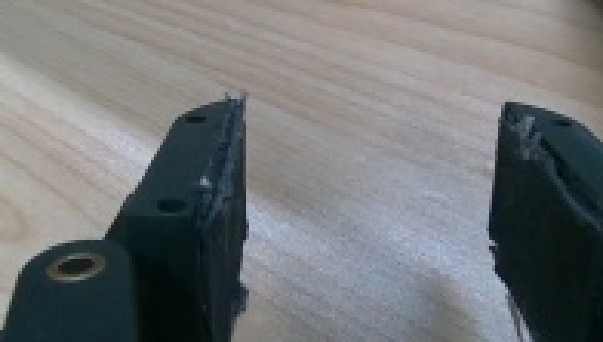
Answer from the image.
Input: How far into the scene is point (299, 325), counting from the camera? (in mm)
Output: 120mm.
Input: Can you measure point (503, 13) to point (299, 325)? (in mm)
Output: 87mm.
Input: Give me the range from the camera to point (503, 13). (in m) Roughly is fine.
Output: 0.15m.
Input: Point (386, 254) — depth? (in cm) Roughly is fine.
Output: 13cm.
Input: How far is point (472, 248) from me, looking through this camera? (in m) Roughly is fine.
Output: 0.13m.
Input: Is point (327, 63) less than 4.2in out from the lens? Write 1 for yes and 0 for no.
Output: 0
